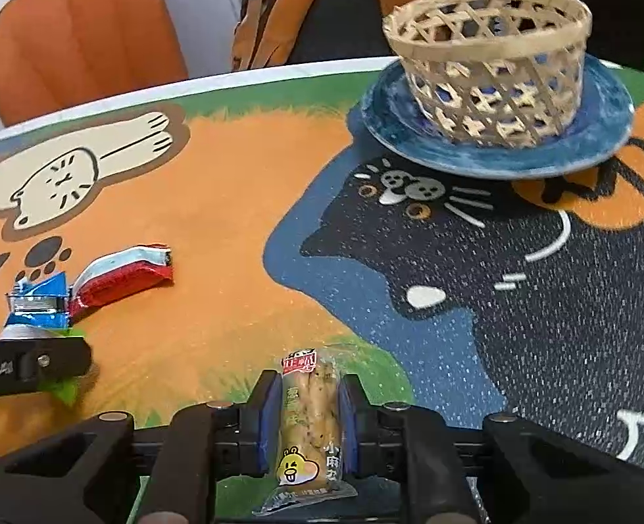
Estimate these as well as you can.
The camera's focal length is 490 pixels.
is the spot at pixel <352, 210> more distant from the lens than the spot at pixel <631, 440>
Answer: Yes
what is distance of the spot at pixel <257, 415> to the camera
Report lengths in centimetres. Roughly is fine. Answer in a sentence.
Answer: The camera is 10 cm from the spot at pixel <257, 415>.
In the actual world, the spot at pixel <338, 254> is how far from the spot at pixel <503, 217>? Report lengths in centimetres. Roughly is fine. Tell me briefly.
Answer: Somewhere around 9 cm.
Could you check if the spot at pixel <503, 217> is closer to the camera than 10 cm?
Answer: No
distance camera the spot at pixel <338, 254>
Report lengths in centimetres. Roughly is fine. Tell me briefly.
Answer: 25 cm from the camera.
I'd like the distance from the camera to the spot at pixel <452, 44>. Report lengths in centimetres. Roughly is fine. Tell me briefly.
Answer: Around 20 cm.
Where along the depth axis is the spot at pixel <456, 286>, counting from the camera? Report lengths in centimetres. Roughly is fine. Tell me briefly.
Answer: Maybe 22 cm.
